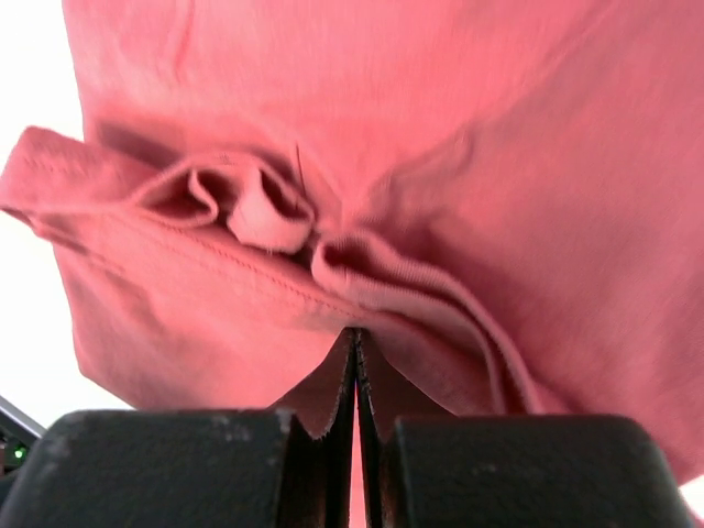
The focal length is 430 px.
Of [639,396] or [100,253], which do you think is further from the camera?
[100,253]

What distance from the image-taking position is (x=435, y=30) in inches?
3.67

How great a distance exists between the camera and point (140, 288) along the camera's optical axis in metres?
0.166

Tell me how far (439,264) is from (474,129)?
0.126ft

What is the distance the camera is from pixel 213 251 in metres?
0.132

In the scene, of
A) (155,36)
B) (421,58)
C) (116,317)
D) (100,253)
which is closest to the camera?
(421,58)

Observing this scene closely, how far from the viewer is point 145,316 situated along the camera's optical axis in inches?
6.96

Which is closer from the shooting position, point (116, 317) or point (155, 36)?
point (155, 36)

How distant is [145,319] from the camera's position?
178 millimetres

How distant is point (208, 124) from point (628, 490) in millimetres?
133

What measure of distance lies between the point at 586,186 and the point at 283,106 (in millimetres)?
79

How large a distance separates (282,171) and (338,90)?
2.9 cm

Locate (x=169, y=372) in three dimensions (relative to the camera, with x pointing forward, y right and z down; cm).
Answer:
(20.0, -8.9, 4.7)

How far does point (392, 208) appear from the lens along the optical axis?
11.6cm

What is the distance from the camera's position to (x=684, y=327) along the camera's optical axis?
10.3 centimetres

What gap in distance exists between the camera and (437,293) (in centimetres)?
11.9

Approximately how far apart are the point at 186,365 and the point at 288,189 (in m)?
0.112

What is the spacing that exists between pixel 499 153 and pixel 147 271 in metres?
0.120

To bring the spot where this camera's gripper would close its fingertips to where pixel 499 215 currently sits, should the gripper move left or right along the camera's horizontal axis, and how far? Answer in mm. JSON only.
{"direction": "right", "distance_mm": 37}

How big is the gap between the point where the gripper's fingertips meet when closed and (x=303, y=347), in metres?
0.022

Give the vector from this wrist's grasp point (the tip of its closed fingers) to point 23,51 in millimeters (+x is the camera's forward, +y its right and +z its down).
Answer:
(16, -129, -103)

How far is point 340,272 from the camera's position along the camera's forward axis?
0.403ft

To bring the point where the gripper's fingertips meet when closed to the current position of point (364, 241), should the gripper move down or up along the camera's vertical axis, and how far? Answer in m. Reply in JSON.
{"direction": "up", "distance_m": 0.026}

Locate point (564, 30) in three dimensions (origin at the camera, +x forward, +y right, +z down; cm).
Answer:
(8.4, 4.0, -4.7)

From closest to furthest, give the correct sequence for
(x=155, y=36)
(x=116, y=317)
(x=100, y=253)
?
(x=155, y=36) < (x=100, y=253) < (x=116, y=317)

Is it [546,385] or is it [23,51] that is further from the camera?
[23,51]

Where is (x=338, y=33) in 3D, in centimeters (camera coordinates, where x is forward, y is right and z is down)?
(10.2, -0.5, -5.6)
